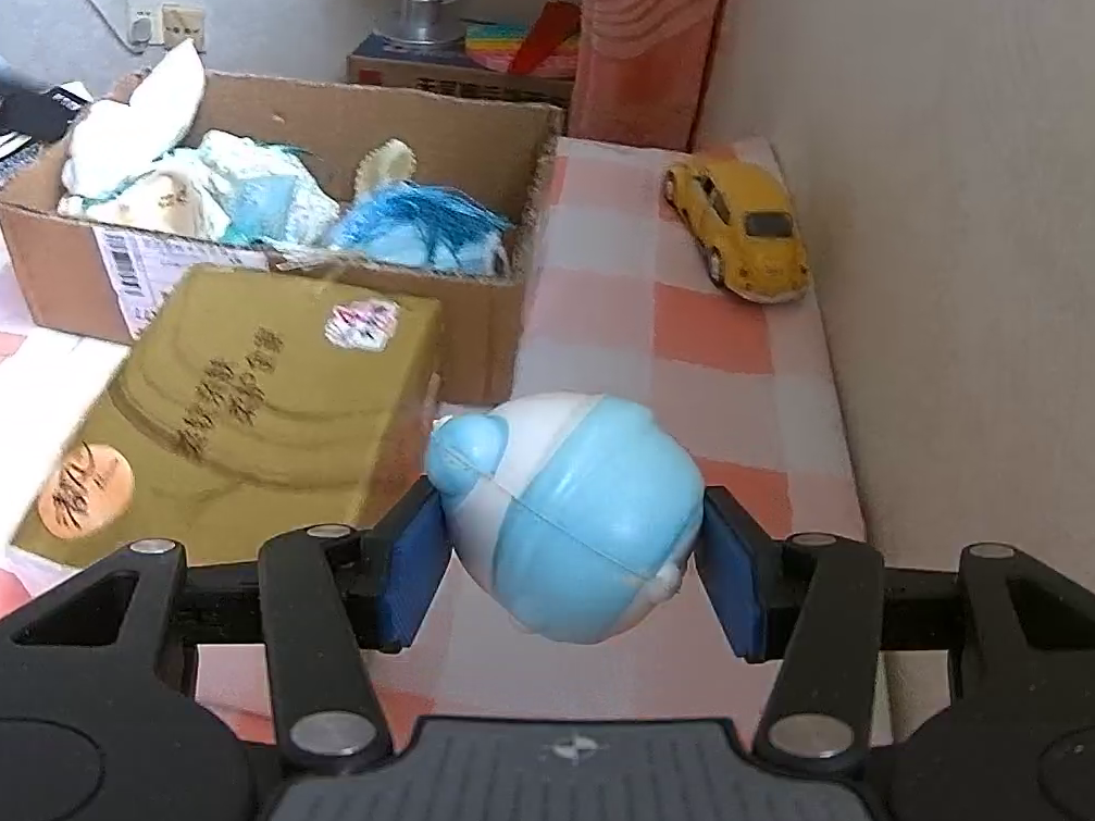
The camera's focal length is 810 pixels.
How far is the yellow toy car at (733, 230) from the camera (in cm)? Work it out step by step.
True span ≈ 5.2 cm
Edges: (696, 245), (791, 208)
Span in pixels = √((791 - 696)² + (245 - 208)²) = 102 px
Distance from the camera = focal length × true span / span in pixels = 810 × 5.2 / 102 = 41.3 cm
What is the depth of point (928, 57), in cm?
29.1
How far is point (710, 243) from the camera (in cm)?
40.1
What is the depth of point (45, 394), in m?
0.283
